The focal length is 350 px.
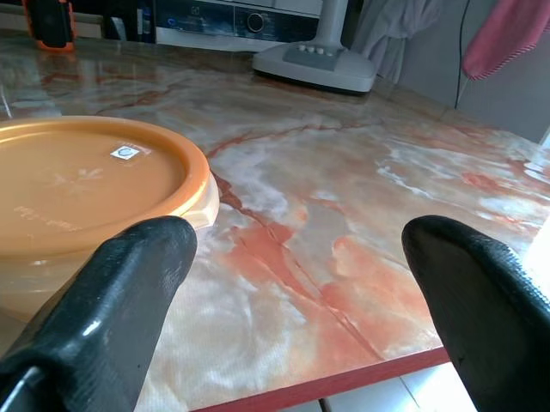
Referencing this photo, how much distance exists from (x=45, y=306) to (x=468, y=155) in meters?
0.489

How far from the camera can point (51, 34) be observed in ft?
1.952

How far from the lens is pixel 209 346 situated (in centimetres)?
15.8

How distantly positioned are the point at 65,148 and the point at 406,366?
0.706ft

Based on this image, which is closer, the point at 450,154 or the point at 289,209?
the point at 289,209

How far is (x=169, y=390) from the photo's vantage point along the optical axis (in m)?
0.139

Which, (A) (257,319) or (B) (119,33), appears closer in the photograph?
(A) (257,319)

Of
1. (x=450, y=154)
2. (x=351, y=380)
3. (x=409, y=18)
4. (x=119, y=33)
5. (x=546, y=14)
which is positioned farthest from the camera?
(x=119, y=33)

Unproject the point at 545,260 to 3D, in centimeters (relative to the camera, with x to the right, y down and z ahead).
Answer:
(20.5, 4.4, 26.0)

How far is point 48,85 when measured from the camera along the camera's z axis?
1.441ft

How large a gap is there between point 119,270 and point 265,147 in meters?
0.309

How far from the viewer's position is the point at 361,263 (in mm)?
224

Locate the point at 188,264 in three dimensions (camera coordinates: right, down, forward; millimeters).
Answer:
(-25, 18, 101)

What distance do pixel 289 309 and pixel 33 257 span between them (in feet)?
0.389

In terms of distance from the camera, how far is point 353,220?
26.9 cm

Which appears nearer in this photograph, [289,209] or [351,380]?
[351,380]

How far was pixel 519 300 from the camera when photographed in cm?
6.1

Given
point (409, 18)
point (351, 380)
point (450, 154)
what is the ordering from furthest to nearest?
point (409, 18) → point (450, 154) → point (351, 380)

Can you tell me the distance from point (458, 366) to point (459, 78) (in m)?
0.911

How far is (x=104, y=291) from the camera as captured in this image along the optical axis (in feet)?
0.198

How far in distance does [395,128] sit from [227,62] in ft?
1.406

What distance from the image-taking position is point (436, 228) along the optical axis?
0.285 feet

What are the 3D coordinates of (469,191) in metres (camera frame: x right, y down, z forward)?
(0.197, -0.010, 0.347)
